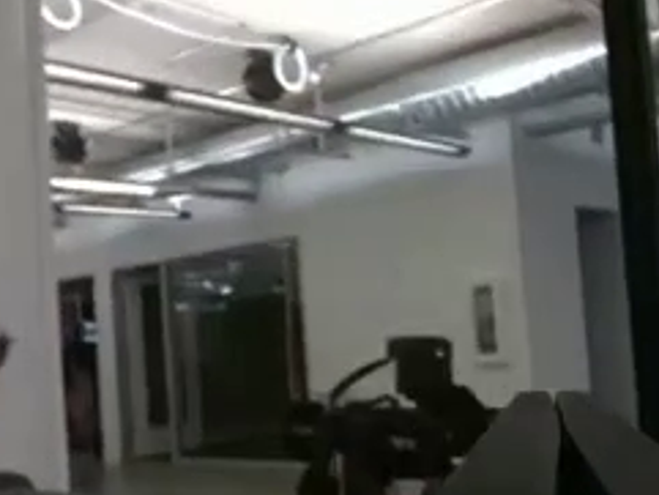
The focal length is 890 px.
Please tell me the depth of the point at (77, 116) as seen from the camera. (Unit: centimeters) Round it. 574
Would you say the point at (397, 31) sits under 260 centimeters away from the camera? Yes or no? no
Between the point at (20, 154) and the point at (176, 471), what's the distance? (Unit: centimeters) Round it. 314
